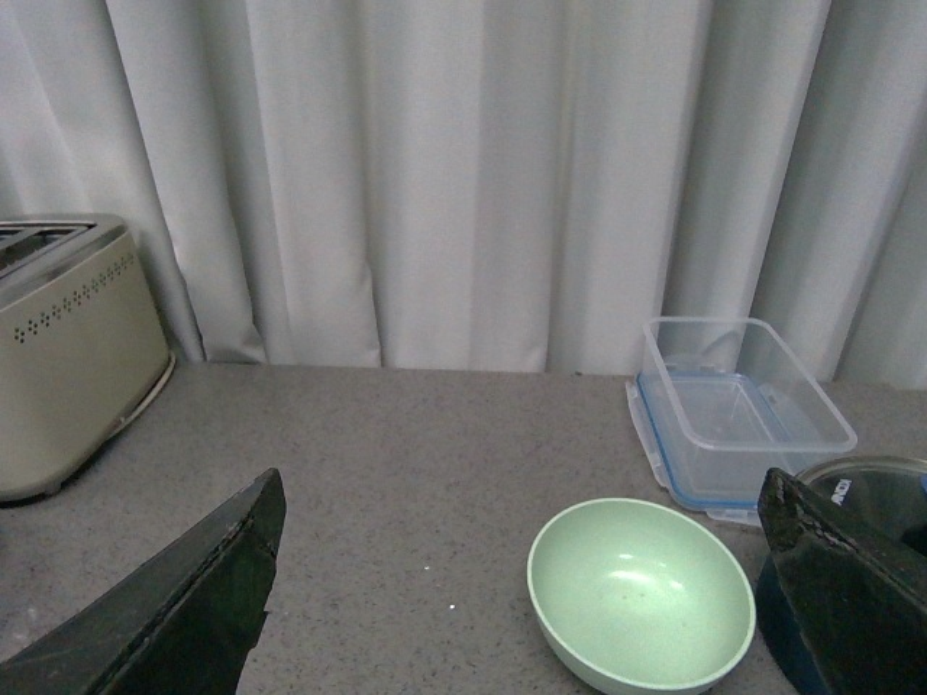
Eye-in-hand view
From the fingertips, how far forward (along the gripper axis) is the green bowl @ 642,591, in centimeters? Tell me briefly. Roughly 19.2 centimeters.
lateral offset of the green bowl @ 642,591 from the gripper fingers, in centimeters? Tell me briefly. Something like 11.7 centimeters to the right.
